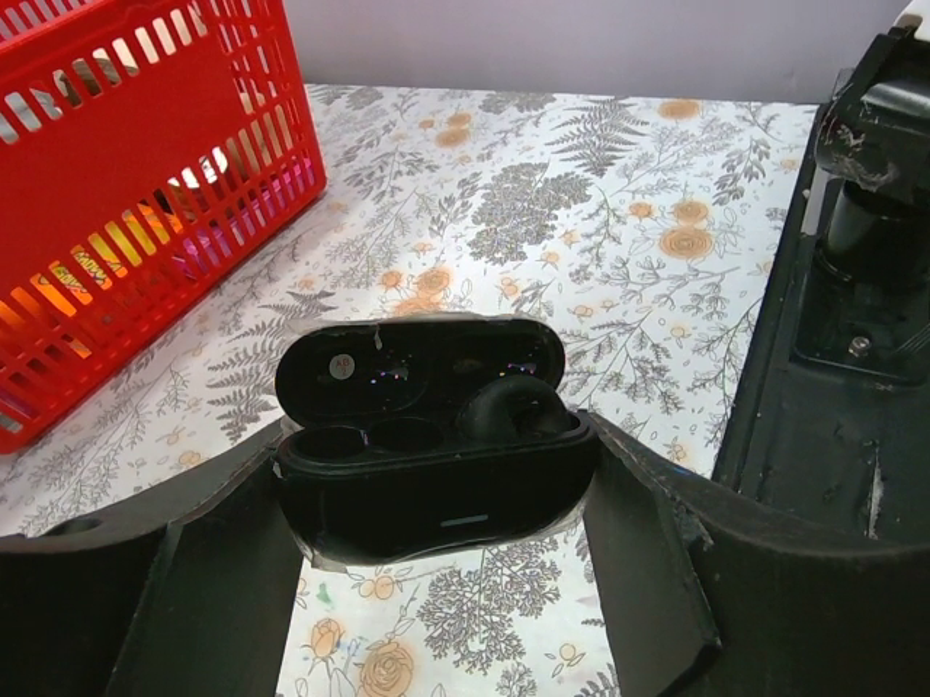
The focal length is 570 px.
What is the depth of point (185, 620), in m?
0.072
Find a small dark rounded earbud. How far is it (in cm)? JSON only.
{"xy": [518, 407], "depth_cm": 12.0}
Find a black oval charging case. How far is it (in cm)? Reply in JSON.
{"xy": [441, 443], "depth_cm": 11.3}
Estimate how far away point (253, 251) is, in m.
0.559
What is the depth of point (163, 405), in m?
0.441
